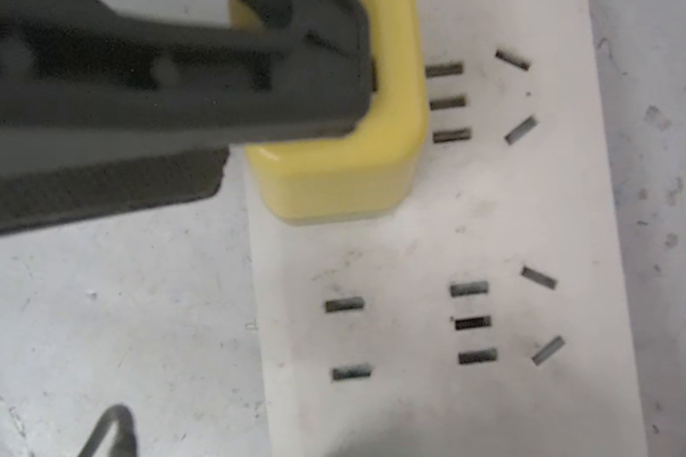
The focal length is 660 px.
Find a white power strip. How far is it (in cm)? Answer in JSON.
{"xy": [444, 319], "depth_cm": 14.2}
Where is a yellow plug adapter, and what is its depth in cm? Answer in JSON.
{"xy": [326, 176], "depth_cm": 10.8}
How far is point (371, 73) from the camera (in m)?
0.10
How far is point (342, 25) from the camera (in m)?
0.09
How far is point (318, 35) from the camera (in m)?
0.09
